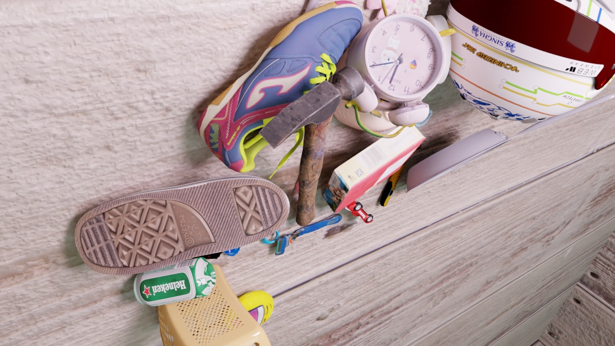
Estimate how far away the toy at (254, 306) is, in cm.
77.3
